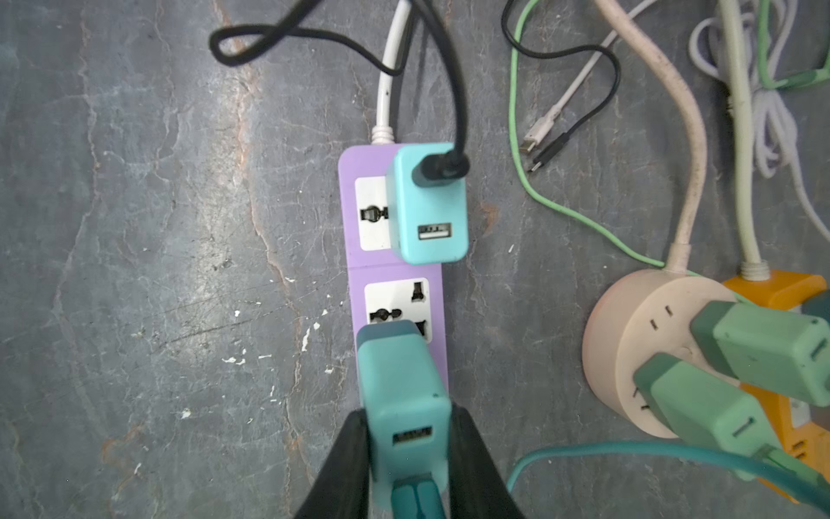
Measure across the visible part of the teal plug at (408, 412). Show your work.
Real size: about 2.3 cm
Endpoints: (367, 417), (451, 407)
Size in the image = sqrt((451 - 367)^2 + (417 - 407)^2) = 85 px
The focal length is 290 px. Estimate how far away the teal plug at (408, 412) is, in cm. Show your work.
Distance from the camera = focal length * real size / size in the image = 290 * 2.3 / 85 = 7.8 cm
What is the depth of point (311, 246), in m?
0.170
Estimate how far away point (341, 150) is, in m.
0.168
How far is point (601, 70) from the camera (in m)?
0.187
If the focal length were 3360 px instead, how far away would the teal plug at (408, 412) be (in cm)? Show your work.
Distance from the camera = focal length * real size / size in the image = 3360 * 2.3 / 85 = 90.9 cm
